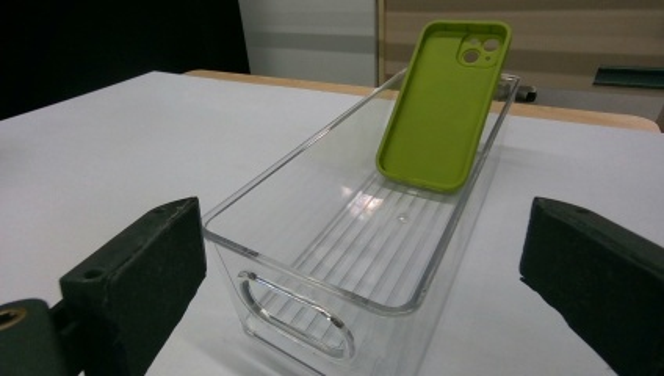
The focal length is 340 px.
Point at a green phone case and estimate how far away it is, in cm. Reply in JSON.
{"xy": [425, 155], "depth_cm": 28.0}
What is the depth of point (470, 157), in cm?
25.9
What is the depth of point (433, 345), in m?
0.167
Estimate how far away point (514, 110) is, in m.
0.441
